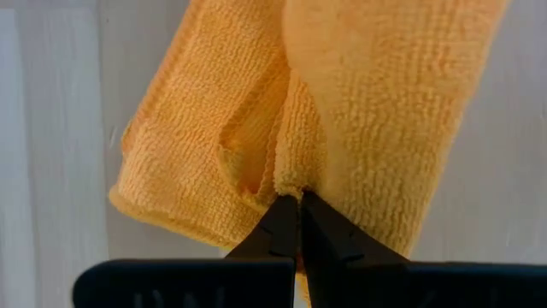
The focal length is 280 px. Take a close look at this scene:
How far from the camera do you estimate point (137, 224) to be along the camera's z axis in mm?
110

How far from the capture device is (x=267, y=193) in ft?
0.34

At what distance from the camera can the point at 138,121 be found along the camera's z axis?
0.10 m

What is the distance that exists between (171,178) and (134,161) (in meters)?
0.01

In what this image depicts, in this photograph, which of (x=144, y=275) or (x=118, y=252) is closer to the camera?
(x=144, y=275)

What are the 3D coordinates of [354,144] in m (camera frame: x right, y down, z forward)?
(0.027, -0.004, 0.094)

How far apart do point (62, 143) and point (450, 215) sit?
0.15 meters

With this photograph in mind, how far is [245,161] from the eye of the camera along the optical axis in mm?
105

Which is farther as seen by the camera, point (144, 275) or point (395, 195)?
point (395, 195)

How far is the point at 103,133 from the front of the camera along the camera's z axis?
10.8 centimetres

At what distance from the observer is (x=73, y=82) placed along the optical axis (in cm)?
10.6

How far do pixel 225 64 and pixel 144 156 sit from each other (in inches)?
1.78

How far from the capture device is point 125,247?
11.1cm

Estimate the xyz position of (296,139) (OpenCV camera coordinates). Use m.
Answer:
(0.007, -0.006, 0.098)

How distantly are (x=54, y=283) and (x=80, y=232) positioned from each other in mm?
25

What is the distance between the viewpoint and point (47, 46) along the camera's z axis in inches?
4.15

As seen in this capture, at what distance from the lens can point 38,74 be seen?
10.6cm

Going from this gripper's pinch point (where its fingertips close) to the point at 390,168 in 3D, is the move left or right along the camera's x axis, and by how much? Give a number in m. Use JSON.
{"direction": "right", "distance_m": 0.029}

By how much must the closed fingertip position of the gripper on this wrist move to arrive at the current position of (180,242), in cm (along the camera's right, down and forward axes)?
(-4.8, 1.5, 0.1)

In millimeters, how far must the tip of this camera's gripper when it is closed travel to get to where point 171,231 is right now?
53

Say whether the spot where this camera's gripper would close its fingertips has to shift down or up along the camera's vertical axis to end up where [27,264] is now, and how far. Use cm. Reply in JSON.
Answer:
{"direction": "down", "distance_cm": 2.5}

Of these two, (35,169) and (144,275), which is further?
(35,169)

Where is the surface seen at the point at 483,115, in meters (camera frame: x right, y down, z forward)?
(0.079, -0.016, 0.104)

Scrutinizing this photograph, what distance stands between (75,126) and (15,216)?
1.77 inches
